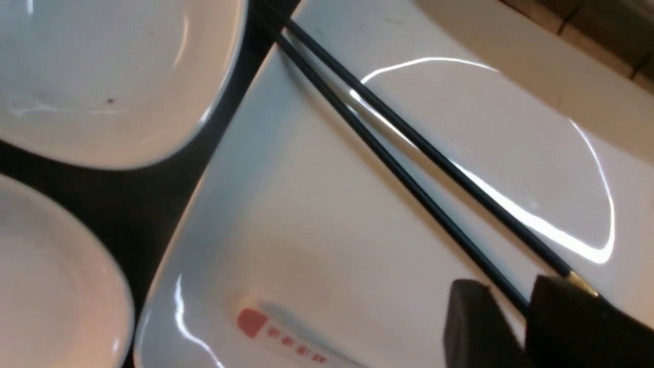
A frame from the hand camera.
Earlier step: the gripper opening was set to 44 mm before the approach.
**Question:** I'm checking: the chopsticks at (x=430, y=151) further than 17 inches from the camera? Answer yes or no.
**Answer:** No.

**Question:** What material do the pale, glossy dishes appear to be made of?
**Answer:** Glazed ceramic or porcelain

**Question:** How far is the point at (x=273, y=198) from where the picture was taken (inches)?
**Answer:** Approximately 9.1 inches.

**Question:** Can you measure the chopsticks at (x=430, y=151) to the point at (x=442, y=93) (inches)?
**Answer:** Approximately 1.2 inches.

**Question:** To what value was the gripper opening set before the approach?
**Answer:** 44 mm

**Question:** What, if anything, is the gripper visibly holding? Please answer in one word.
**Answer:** Nothing

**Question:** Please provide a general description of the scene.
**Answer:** A large white dish with a glossy surface holds two long, thin black sticks and a slender white item with red markings. Parts of two other white dishes are visible on the left, resting on a dark surface. Dark gripper fingers appear at the lower right.

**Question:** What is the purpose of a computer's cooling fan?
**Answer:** It moves air through the computer to carry heat away from its components.

